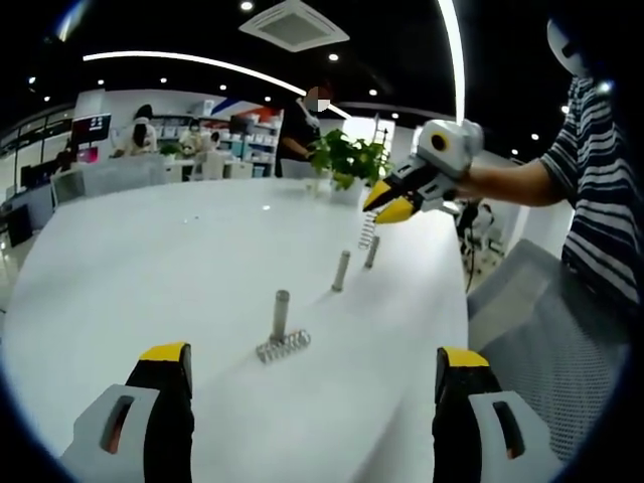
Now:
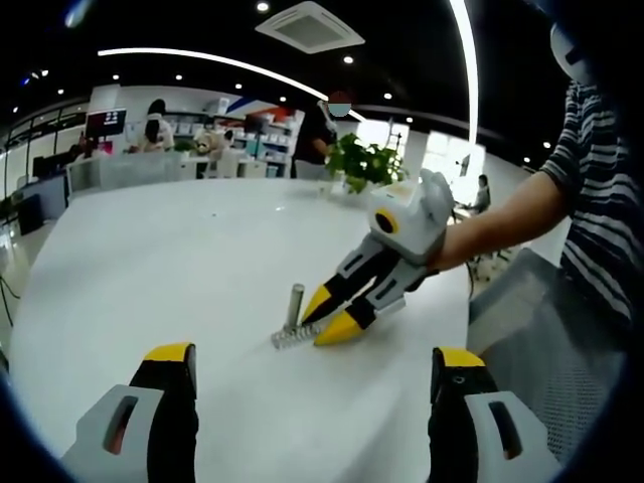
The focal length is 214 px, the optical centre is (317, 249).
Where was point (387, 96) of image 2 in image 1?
[373, 92]
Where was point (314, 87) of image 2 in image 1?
[298, 85]
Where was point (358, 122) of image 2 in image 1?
[344, 119]
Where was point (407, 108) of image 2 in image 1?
[392, 104]
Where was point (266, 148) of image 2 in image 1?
[251, 149]
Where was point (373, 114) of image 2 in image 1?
[359, 111]
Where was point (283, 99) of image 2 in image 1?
[268, 99]
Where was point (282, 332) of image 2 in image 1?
[268, 344]
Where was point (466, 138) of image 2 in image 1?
hidden
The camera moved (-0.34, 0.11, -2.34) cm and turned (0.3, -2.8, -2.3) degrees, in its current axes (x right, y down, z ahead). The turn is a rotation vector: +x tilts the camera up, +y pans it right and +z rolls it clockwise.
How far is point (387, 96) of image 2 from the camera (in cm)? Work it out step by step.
In image 1: (373, 92)
Lens distortion: too large to triangulate
Depth by eye ~ 353.9 cm
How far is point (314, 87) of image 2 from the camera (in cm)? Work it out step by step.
In image 1: (298, 85)
Lens distortion: too large to triangulate
Depth by eye ~ 393.2 cm
